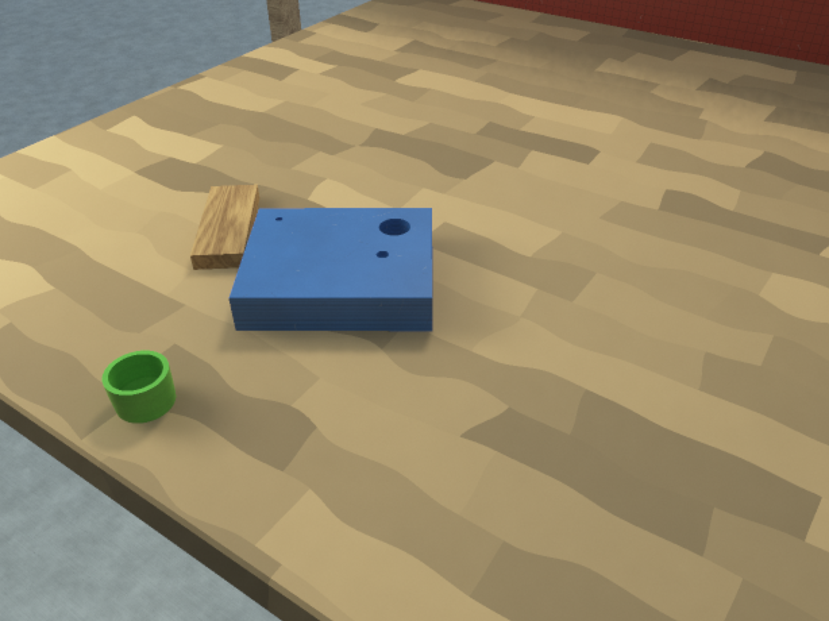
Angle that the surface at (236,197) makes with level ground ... 0 deg
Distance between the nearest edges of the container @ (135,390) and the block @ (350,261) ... 5.0 cm
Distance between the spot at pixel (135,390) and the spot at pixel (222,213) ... 18.0 cm
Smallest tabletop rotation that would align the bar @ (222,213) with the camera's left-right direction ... 86 deg
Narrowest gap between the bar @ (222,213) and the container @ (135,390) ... 10.1 cm
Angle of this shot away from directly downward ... 51 deg
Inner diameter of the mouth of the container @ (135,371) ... 2.7 cm
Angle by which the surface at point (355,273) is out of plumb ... 90 deg
